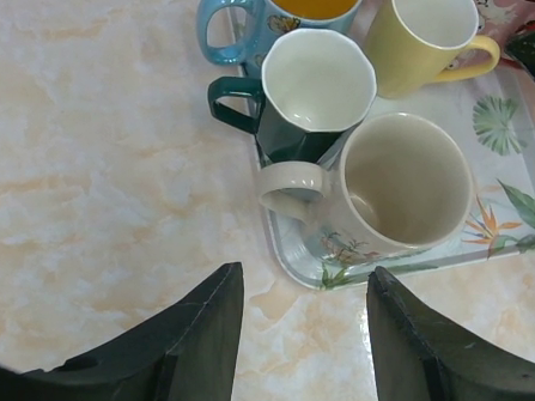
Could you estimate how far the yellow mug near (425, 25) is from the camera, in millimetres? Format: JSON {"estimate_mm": 421}
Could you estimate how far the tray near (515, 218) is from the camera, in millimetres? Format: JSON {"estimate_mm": 480}
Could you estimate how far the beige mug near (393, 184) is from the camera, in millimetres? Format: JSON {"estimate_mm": 378}
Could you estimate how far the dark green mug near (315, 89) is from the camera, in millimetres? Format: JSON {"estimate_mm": 357}
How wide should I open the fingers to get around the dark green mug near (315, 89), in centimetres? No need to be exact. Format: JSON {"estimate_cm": 7}
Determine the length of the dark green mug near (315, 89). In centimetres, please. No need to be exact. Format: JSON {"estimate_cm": 11}
